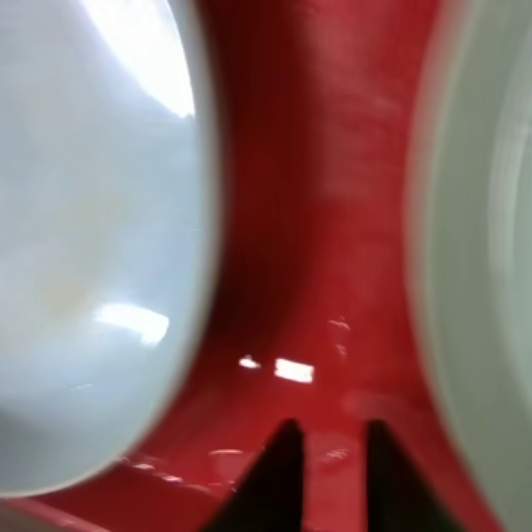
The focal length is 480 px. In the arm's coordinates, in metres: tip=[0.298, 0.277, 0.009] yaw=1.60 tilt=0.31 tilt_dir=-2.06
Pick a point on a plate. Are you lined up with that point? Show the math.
Plate: at (45, 179)
Going straight down, the gripper lands at: (351, 399)
Gap right in the image ≈ -0.075 m
Gap up in the image ≈ 0.047 m
Image right, in the arm's axes = (cos(yaw), sin(yaw)) = (cos(1.60), sin(1.60)) = (-0.029, 1.000)
Image up, in the arm's axes = (-sin(yaw), cos(yaw)) = (-1.000, -0.029)
Move = gap right × image right + gap up × image up = -0.075 × (-0.029, 1.000) + 0.047 × (-1.000, -0.029) = (-0.045, -0.076) m
Target = tip + move = (0.298, 0.277) + (-0.045, -0.076) = (0.253, 0.201) m
Length of the move = √((-0.045)² + (-0.076)²) = 0.088 m
Lined up (within 0.02 m)? 0.088 ≥ 0.02, so no
